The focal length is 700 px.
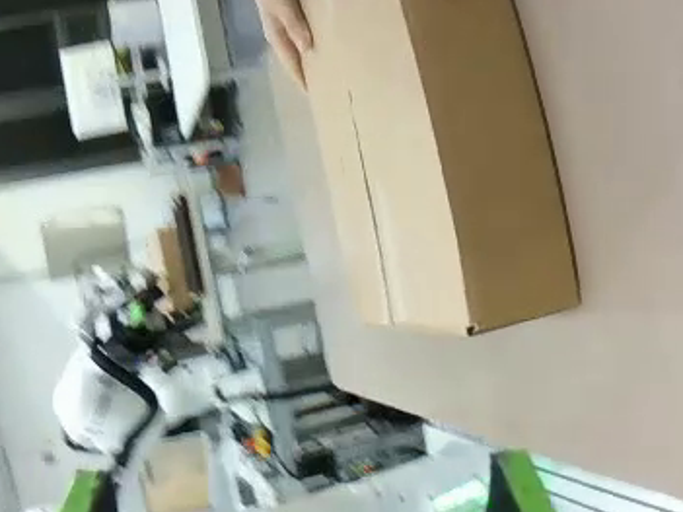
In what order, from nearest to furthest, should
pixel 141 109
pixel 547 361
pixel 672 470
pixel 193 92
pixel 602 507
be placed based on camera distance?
1. pixel 672 470
2. pixel 547 361
3. pixel 602 507
4. pixel 193 92
5. pixel 141 109

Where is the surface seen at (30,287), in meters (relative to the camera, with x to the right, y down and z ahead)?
(-2.566, 0.251, 5.421)

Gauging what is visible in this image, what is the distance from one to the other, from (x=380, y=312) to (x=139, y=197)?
5383mm

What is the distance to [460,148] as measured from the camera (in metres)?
0.50

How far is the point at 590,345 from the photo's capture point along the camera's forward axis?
1.709 feet

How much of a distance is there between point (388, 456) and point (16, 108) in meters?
4.42

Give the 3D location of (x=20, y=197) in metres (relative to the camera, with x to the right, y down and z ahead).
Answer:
(-2.630, -0.495, 5.361)

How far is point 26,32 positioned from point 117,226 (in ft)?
6.08

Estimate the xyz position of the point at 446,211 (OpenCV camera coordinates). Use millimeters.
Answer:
(75, -32, 496)

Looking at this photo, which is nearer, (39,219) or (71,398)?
(71,398)

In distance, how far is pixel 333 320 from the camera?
112.3 centimetres

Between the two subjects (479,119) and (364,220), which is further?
(364,220)

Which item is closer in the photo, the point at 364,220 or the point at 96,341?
the point at 364,220

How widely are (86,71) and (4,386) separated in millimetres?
2655

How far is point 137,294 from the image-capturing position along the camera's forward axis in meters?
1.05

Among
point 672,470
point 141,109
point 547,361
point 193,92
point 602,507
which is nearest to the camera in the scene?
point 672,470

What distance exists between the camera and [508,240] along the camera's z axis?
50.6cm

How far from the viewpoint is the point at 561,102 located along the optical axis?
19.70 inches

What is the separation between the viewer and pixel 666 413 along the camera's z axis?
0.45 meters

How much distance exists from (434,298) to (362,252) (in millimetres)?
148

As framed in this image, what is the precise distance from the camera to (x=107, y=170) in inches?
221.71

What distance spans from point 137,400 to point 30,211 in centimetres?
493.4

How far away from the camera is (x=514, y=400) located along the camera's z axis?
0.65 meters
